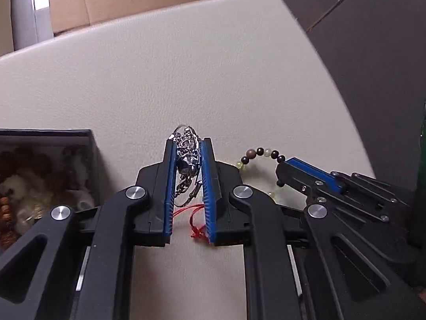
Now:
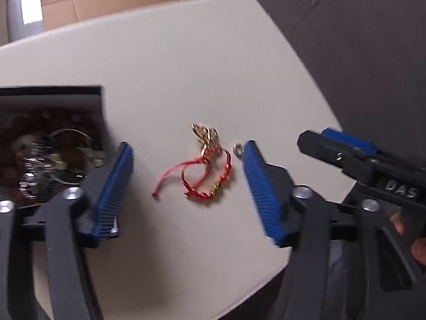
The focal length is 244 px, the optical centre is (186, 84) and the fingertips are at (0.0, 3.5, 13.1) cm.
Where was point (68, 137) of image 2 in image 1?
[57, 178]
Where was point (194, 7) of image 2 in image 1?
[211, 8]
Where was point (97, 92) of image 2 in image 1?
[86, 134]
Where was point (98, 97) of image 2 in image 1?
[87, 138]
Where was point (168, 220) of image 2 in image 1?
[171, 266]
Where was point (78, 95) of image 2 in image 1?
[65, 137]
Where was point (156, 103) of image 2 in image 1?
[162, 128]
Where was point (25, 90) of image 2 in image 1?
[6, 132]
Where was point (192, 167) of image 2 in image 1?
[200, 211]
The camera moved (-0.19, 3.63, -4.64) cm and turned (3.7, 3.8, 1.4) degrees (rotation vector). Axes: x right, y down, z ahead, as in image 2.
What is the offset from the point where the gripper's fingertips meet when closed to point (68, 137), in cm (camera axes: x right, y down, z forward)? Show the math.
In image 1: (57, 178)
Lens distortion: too large to triangulate
Estimated depth ≈ 18.8 cm
Right of the camera ≈ -10.2 cm
Down from the camera ≈ 4.5 cm
From the fingertips = (right, down, depth) - fingertips = (-10.2, 4.5, 18.8) - (0.0, 3.5, 13.1) = (-10.2, 1.0, 5.7) cm
Would closing now pinch that exact spot? no
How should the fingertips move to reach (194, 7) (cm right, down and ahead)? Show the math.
In image 1: (211, 8)
Lens distortion: small
With the camera's turn undone = (211, 8) rotated by (-3.7, -3.8, -1.4) degrees = (193, 25)
Shift in y = 25 - 7 = 18 px
Pixels from centre = 25 - 84 = -59 px
Depth = (focal length · move down - pixels from centre · move ahead) / shift = (244 · 3.63 - (-59) · (-4.64)) / 18 = (885.72 - 273.76) / 18 = 611.96 / 18 = 34.0 cm
Right of the camera ≈ 1.1 cm
Down from the camera ≈ -11.1 cm
From the fingertips = (right, down, depth) - fingertips = (1.1, -11.1, 34.0) - (0.0, 3.5, 13.1) = (1.1, -14.6, 20.9) cm
Would closing now pinch that exact spot? no
